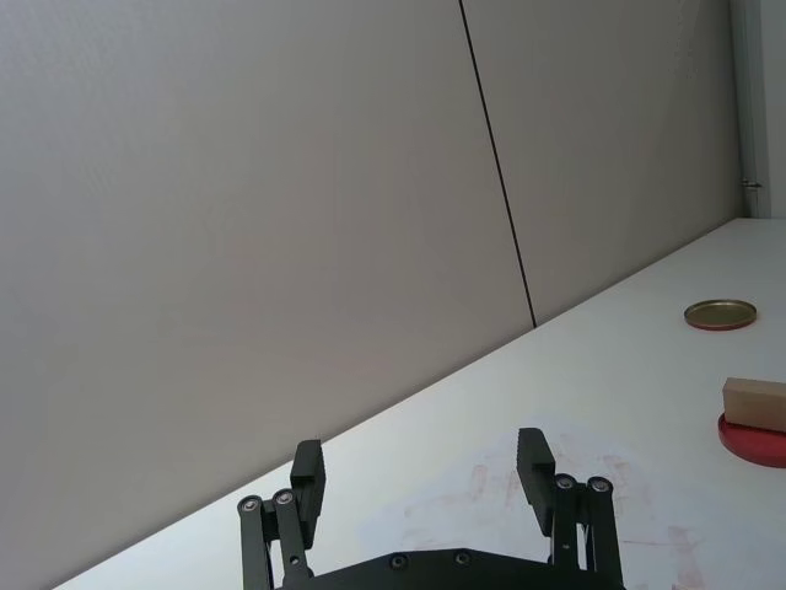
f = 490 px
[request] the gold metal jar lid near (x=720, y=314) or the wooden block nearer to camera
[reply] wooden block
